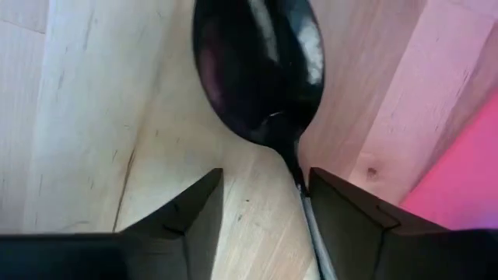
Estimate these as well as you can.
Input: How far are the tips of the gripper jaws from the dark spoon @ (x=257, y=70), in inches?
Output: 1.9 in
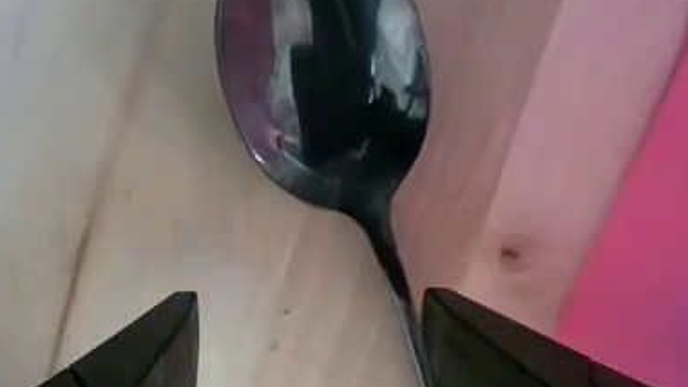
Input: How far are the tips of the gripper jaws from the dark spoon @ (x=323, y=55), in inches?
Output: 2.2 in
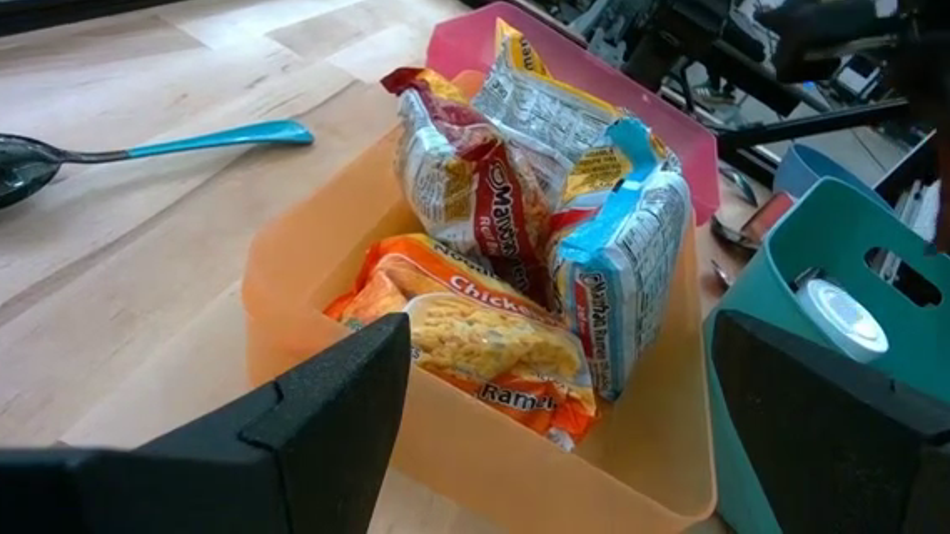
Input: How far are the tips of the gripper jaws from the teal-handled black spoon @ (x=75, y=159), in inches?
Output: 9.8 in
